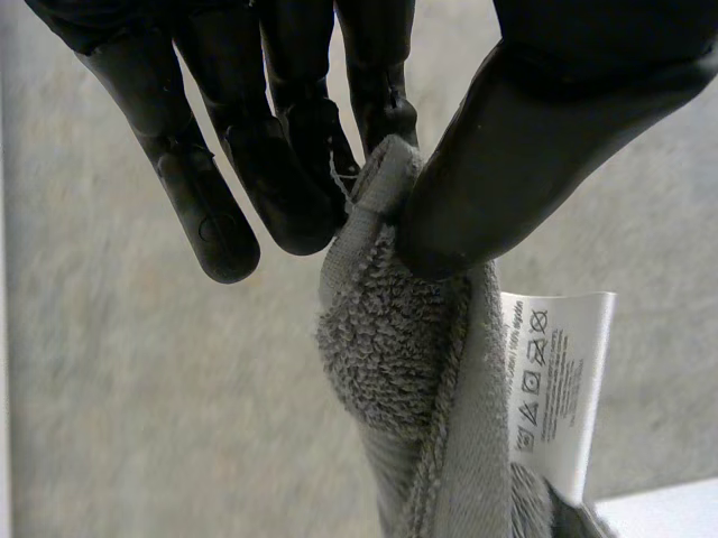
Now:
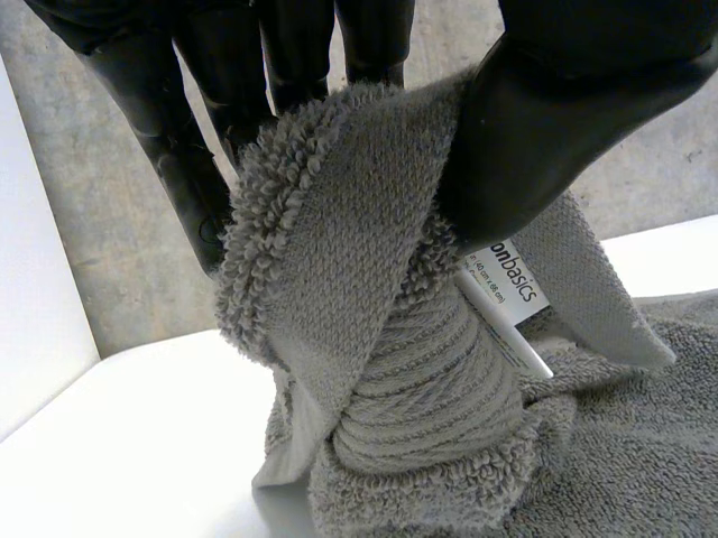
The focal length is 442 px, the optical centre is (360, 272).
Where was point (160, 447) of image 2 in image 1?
out of view
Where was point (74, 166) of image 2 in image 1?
[47, 399]
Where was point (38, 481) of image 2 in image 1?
out of view
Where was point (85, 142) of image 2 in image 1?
[66, 377]
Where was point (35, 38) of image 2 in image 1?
[44, 276]
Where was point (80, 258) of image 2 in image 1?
[25, 500]
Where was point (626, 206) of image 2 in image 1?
[599, 470]
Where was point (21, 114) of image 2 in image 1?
[7, 345]
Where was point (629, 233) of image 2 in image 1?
[603, 498]
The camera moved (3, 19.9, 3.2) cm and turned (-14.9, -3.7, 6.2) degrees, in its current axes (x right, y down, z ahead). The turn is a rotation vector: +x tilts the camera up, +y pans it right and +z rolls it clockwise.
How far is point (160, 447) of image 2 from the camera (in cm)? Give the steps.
Match in image 1: out of view, so can't triangulate
Depth by eye ~ 33.3 cm
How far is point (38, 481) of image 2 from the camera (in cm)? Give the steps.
Match in image 1: out of view, so can't triangulate
Depth by eye ~ 32.2 cm
